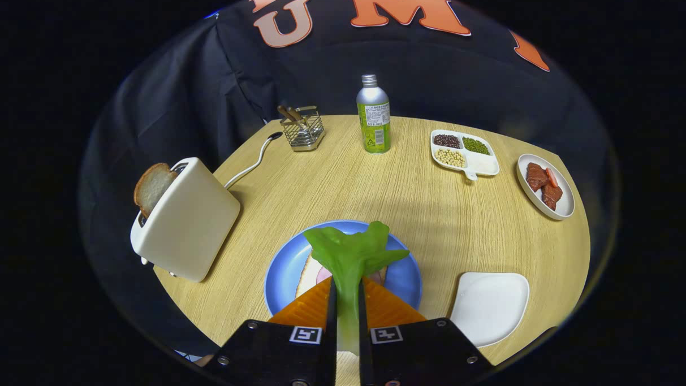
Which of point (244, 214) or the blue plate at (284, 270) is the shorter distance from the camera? The blue plate at (284, 270).
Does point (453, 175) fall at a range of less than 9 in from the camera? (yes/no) No.
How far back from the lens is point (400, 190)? ~31.8 cm.
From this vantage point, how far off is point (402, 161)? ~36.8 cm.
